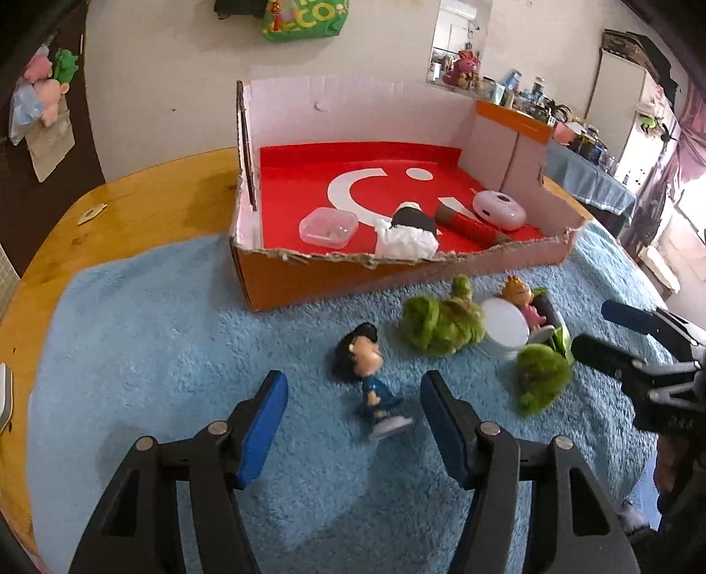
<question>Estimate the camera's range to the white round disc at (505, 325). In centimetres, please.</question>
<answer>14.2 centimetres</answer>
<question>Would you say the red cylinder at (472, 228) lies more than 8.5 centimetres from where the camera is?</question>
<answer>Yep</answer>
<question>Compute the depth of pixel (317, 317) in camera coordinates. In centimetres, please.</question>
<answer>15.0 centimetres</answer>
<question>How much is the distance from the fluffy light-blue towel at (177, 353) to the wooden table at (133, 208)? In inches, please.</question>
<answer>10.1 inches</answer>
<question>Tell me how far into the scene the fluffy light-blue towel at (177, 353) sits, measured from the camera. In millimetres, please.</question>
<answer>128 millimetres</answer>
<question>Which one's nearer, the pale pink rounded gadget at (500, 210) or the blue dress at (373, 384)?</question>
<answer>The blue dress</answer>
